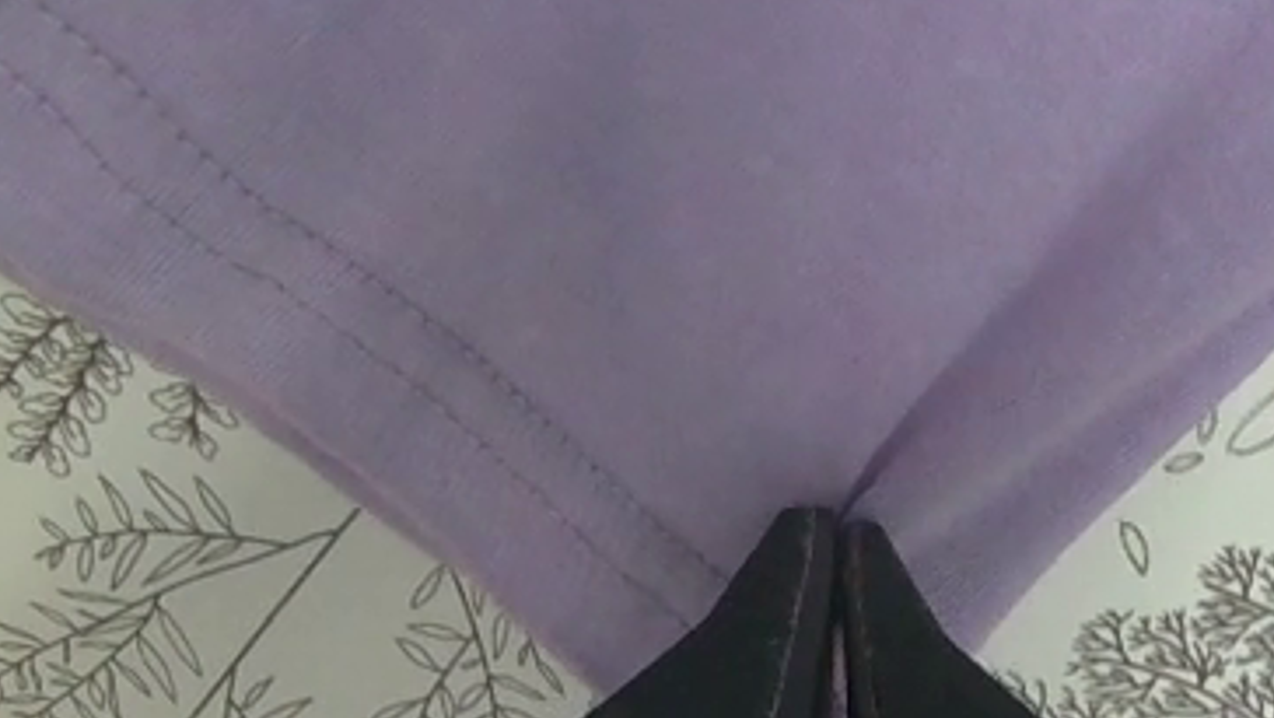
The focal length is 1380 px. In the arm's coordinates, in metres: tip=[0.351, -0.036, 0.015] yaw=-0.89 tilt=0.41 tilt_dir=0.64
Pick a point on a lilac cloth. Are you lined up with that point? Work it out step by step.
Lilac cloth: at (680, 33)
Spot straight below the gripper: (831, 528)
Gap right in the image ≈ -0.014 m
Gap up in the image ≈ 0.055 m
Image right, in the arm's axes = (cos(yaw), sin(yaw)) = (cos(-0.89), sin(-0.89)) = (0.629, -0.777)
Image up, in the arm's axes = (-sin(yaw), cos(yaw)) = (0.777, 0.629)
Move = gap right · image right + gap up · image up = -0.014 · (0.629, -0.777) + 0.055 · (0.777, 0.629) = (0.034, 0.045) m
Target = tip + move = (0.351, -0.036) + (0.034, 0.045) = (0.385, 0.009) m
Distance to move = √(0.034² + 0.045²) = 0.056 m
Lined up (within 0.02 m)? 0.056 ≥ 0.02, so no
